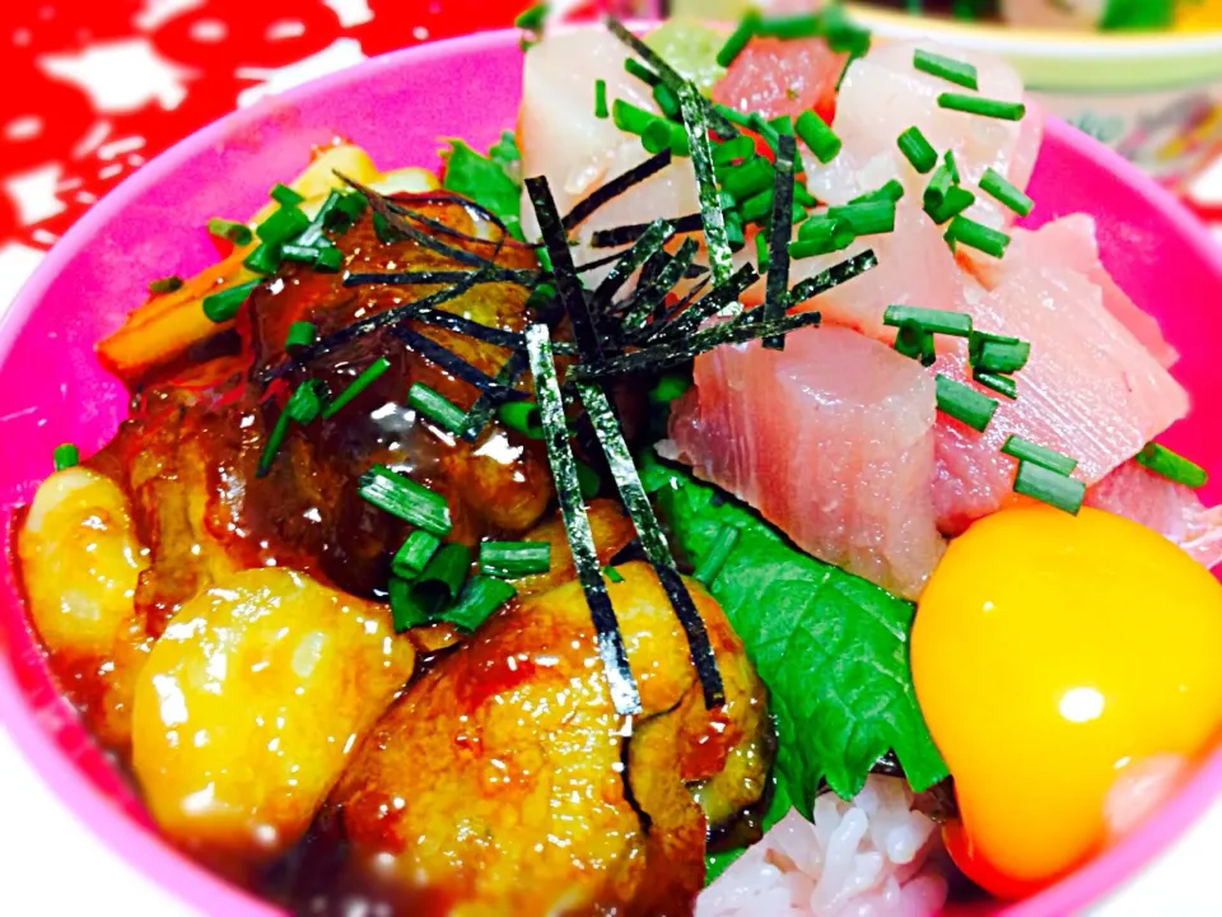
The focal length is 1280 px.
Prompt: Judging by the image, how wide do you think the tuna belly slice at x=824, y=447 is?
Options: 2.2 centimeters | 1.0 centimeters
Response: 2.2 centimeters

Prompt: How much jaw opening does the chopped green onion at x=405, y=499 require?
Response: 0.4 centimeters

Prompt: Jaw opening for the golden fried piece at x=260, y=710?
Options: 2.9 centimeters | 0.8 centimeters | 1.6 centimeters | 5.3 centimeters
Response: 2.9 centimeters

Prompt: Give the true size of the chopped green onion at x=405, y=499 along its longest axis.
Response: 1.0 centimeters

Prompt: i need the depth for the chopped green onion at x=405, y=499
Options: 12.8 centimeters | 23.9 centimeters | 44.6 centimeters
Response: 12.8 centimeters

